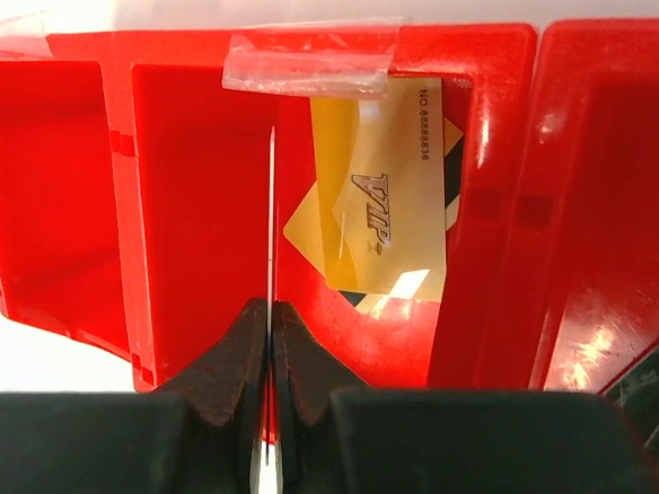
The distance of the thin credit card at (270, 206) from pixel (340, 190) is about 38 millimetres.
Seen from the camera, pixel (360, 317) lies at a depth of 225 millimetres.
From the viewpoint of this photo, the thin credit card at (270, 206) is 229 millimetres away.
